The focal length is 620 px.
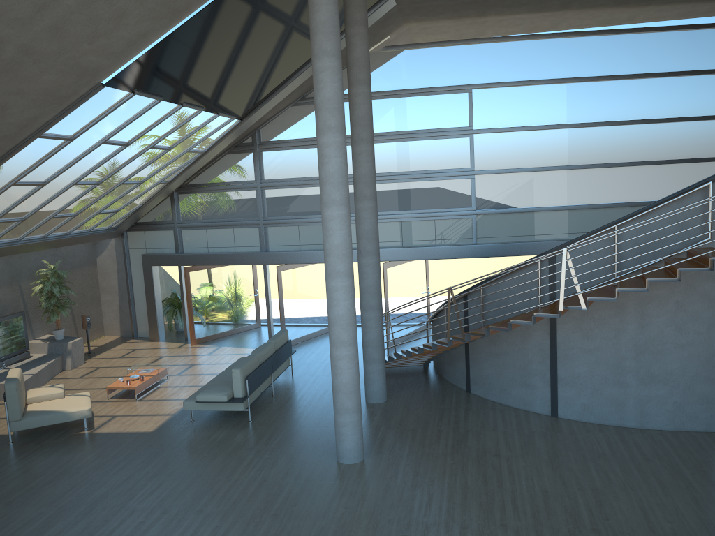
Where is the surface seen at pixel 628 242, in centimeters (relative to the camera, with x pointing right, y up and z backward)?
(380, 36, -867)

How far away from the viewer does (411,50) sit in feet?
44.6

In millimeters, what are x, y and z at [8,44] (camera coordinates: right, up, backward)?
(-3589, 2298, -6360)

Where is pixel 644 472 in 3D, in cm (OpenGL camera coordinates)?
(356, -253, -767)

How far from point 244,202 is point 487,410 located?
7912 mm

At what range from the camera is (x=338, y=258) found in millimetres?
7983

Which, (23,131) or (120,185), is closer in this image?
(23,131)

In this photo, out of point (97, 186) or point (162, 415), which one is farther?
point (97, 186)

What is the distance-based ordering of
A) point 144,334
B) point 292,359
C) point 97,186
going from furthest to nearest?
point 144,334
point 292,359
point 97,186

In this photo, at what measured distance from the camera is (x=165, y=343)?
1585cm

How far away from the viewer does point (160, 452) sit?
9072mm

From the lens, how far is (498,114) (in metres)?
13.6

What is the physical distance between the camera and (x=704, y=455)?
316 inches

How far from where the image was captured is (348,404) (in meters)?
8.25

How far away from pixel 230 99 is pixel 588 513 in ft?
29.4

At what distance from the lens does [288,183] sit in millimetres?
14493

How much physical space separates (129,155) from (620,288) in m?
8.56

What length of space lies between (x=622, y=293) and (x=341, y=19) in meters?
6.55

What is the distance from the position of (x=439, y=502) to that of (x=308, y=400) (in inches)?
164

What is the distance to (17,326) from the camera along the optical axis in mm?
13278

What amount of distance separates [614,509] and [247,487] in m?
4.36

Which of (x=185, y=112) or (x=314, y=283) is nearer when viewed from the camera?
(x=185, y=112)

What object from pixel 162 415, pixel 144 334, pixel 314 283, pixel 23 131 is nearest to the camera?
pixel 23 131
